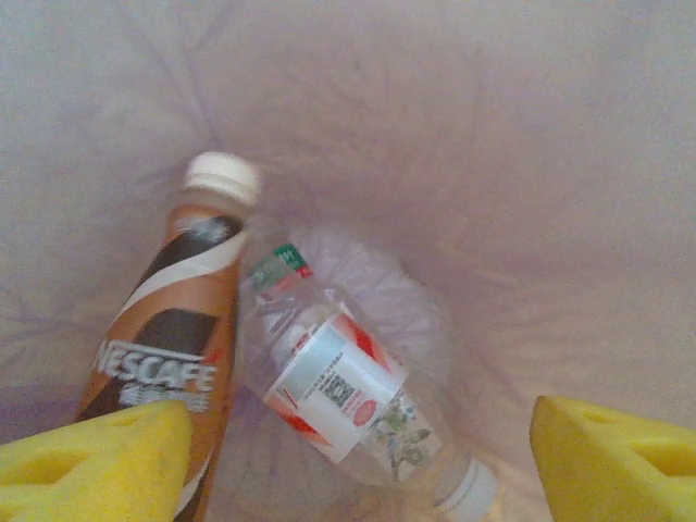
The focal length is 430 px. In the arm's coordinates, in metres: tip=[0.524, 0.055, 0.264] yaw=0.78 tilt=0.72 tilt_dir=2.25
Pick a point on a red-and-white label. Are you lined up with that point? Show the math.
Red-and-white label: at (338, 393)
Spot straight below the gripper: (340, 399)
Gap right in the image ≈ -0.001 m
Gap up in the image ≈ 0.004 m
Image right, in the arm's axes = (cos(yaw), sin(yaw)) = (cos(0.78), sin(0.78)) = (0.711, 0.703)
Image up, in the arm's axes = (-sin(yaw), cos(yaw)) = (-0.703, 0.711)
Move = gap right * image right + gap up * image up = -0.001 * (0.711, 0.703) + 0.004 * (-0.703, 0.711) = (-0.004, 0.002) m
New position = tip + move = (0.524, 0.055) + (-0.004, 0.002) = (0.520, 0.057) m
Length of the move = sqrt((-0.004)^2 + 0.002^2) = 0.004 m
Lined up (within 0.02 m)? 0.004 < 0.02, so yes
